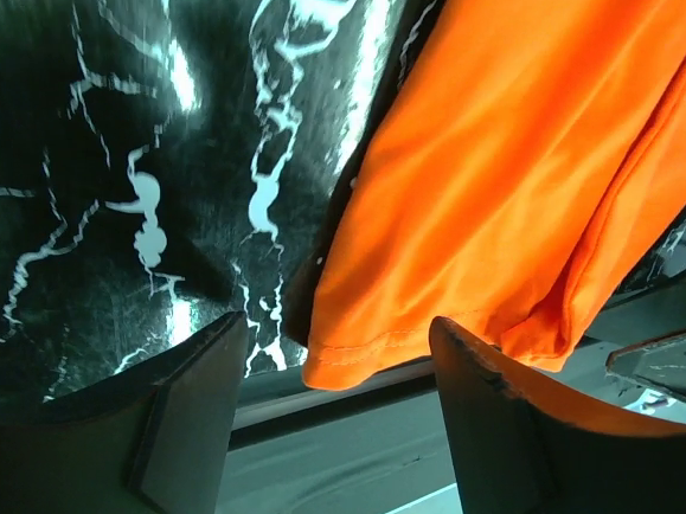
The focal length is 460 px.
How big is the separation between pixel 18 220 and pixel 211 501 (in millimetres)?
82

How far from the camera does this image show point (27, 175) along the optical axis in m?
0.106

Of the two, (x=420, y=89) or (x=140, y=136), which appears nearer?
(x=140, y=136)

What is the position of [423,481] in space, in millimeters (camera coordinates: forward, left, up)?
(315, -56, -155)

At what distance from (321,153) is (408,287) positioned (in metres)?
0.066

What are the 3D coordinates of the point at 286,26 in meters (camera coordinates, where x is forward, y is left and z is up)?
(0.115, 0.014, 0.057)

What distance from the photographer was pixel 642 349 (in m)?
0.237

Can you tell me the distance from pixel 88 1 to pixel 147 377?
7.7 centimetres

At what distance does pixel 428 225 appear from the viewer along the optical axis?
163 mm

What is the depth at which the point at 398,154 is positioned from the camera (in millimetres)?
143

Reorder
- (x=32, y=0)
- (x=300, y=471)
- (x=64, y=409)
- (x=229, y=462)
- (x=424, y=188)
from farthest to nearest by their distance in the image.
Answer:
(x=300, y=471) → (x=229, y=462) → (x=424, y=188) → (x=32, y=0) → (x=64, y=409)

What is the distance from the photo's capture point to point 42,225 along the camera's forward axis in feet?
0.372

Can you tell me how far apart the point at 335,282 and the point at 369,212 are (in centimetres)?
2.7

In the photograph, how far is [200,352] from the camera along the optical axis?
0.345 ft

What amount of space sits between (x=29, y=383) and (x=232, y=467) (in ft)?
0.327

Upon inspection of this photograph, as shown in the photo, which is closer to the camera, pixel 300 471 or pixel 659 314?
pixel 300 471

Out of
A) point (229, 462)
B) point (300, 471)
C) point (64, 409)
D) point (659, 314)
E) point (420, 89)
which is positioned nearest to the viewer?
point (64, 409)

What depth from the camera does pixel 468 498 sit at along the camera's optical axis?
10.4 centimetres

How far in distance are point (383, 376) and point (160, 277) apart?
0.130 m

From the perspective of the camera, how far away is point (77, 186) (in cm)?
11.2

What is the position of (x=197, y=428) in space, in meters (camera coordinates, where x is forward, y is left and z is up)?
(0.098, 0.031, -0.037)

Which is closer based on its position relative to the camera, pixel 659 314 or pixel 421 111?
pixel 421 111

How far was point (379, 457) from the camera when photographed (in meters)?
0.265
